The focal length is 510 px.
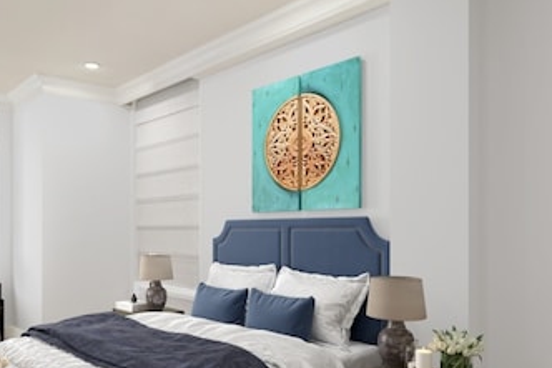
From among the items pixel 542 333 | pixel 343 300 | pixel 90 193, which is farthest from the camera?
pixel 90 193

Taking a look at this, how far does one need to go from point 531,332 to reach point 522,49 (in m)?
1.47

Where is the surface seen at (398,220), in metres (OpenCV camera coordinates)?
(0.72, 0.23, 3.19)

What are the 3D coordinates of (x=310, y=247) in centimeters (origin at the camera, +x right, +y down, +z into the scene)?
(24, 47, 374)

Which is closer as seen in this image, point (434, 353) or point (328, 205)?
point (434, 353)

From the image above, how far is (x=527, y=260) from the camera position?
2.82m

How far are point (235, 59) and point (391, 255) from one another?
2.14 m

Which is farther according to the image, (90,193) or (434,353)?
(90,193)

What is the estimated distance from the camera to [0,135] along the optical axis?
5695 millimetres

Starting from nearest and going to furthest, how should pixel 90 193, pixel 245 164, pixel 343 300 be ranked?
1. pixel 343 300
2. pixel 245 164
3. pixel 90 193

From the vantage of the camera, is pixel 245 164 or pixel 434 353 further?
pixel 245 164

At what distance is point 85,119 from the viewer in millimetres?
5403

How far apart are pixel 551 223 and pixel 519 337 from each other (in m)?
0.61

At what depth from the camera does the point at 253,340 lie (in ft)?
9.20

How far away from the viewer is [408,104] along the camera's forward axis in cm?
321

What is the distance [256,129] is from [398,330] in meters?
2.09

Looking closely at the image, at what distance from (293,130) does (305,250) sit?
0.91 metres

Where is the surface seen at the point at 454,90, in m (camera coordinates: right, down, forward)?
(0.96, -0.49, 3.04)

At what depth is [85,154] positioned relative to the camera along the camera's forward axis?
17.6 feet

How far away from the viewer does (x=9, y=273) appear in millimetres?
5543

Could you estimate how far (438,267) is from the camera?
299cm

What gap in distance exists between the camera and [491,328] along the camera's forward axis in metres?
2.92

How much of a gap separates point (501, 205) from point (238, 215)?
2079 millimetres
